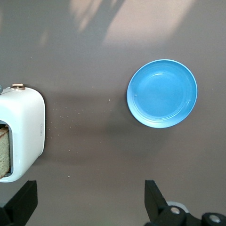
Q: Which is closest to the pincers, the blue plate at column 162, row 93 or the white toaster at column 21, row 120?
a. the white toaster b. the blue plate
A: a. the white toaster
